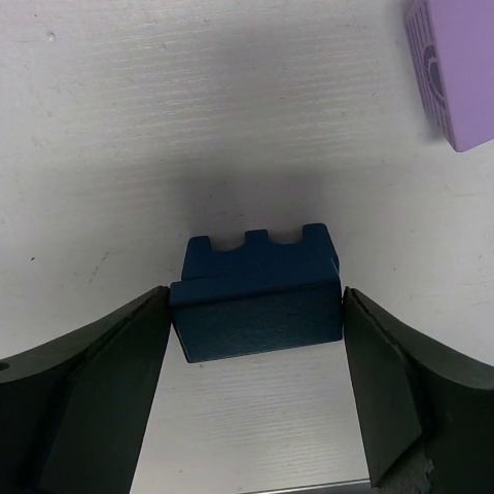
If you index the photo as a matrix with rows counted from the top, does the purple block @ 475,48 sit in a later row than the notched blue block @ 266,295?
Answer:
no
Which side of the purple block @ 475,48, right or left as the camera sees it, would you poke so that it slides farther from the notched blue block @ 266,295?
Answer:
left
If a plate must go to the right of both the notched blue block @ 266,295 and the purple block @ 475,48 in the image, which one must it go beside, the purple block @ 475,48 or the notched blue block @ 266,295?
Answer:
the purple block
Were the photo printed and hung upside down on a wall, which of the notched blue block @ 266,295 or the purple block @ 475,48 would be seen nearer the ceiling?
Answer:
the notched blue block
